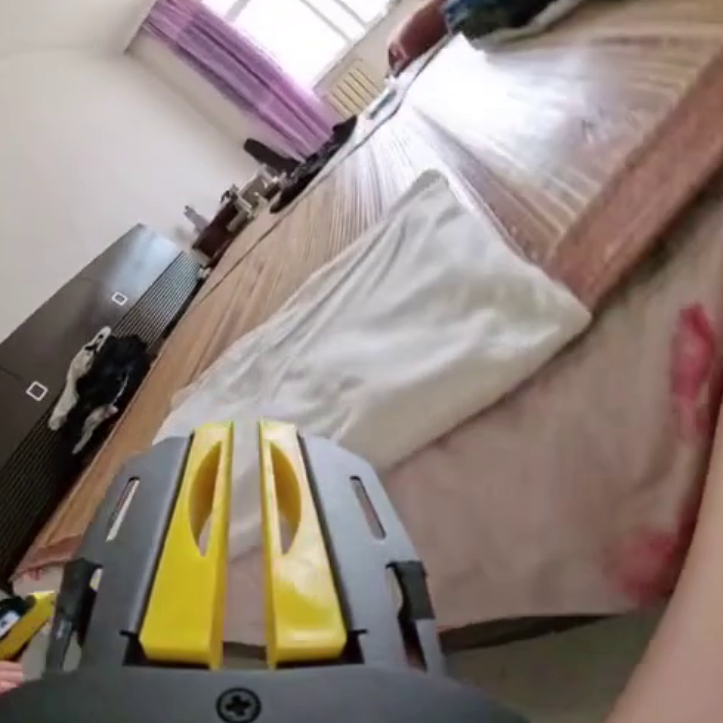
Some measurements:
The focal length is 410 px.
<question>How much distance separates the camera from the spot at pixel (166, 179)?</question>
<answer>Roughly 3123 mm.</answer>
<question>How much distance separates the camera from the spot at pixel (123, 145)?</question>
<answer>Roughly 2904 mm.</answer>
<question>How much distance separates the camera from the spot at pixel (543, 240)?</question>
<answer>Roughly 323 mm.</answer>
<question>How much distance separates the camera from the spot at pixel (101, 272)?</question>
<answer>Roughly 2164 mm.</answer>
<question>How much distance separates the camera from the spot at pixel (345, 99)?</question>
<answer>Roughly 4173 mm.</answer>
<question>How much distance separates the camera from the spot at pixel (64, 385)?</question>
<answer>Roughly 1610 mm.</answer>
